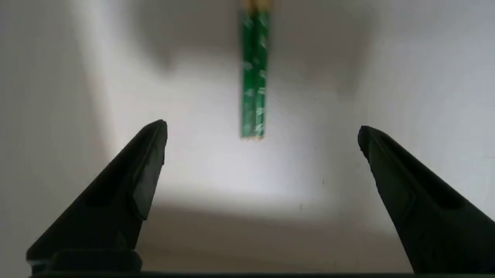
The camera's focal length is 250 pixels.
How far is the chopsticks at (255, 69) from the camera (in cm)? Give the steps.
Real size ≈ 1.3 cm
Edges: (243, 69), (266, 69)
Apparent size = 266 − 243 = 23 px
Distance = focal length × real size / apparent size = 250 × 1.3 / 23 = 14.1 cm
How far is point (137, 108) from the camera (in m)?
0.160
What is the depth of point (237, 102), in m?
0.155
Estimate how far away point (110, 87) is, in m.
0.153
